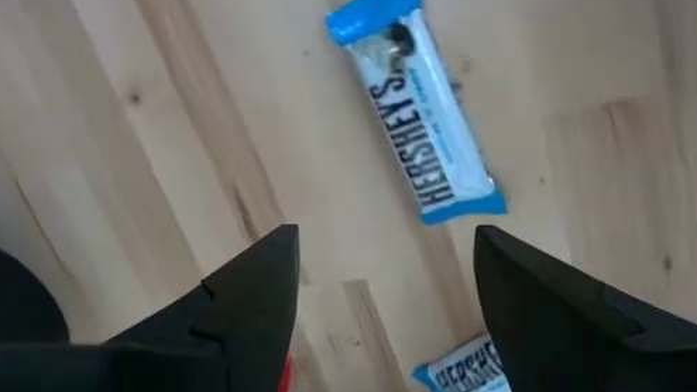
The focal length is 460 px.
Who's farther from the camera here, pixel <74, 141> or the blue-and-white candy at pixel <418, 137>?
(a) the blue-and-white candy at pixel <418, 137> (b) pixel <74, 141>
(b)
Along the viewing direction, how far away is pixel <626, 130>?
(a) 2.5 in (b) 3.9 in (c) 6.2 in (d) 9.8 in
(c)
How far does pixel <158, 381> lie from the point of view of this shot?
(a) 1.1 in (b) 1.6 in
(b)
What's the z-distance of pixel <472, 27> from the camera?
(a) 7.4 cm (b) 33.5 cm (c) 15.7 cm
(c)
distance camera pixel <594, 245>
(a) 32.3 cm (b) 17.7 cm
(b)
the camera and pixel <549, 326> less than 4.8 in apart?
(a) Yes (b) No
(a)
